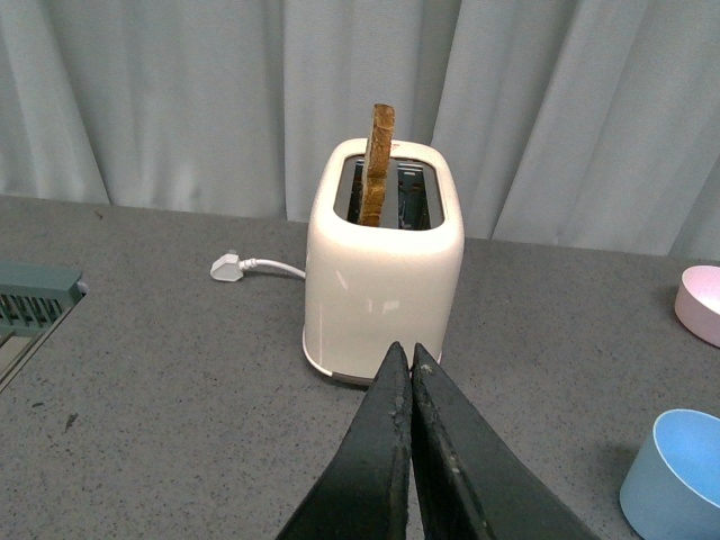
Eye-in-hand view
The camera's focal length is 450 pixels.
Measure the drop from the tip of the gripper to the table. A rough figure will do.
261 mm.

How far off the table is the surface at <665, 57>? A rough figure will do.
260 mm.

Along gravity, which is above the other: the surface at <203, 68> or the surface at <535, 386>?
The surface at <203, 68>.

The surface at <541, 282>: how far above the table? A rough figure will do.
0 mm.

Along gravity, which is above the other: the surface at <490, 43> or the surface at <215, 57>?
The surface at <490, 43>.

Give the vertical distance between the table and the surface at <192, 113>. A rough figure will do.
143 mm.

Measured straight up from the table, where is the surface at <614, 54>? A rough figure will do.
260 mm.

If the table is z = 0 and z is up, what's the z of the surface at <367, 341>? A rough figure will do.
66 mm.

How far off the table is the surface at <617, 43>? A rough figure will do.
271 mm.

